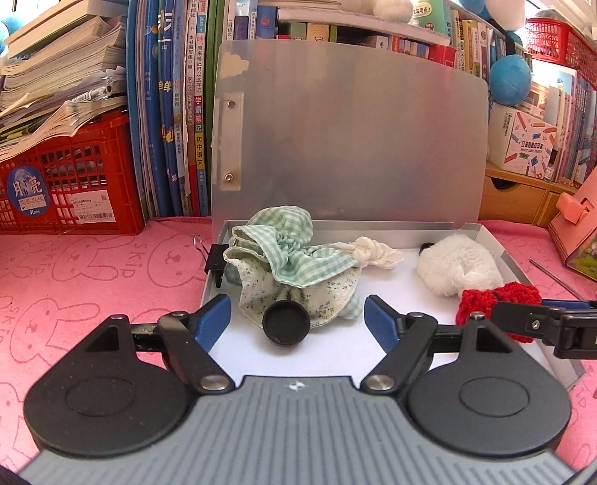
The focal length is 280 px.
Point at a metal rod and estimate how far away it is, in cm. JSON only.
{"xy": [531, 260], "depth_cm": 29.5}
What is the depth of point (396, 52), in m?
0.245
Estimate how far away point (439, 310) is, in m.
0.224
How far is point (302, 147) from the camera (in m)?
0.273
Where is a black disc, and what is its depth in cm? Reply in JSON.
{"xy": [287, 322], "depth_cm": 19.1}
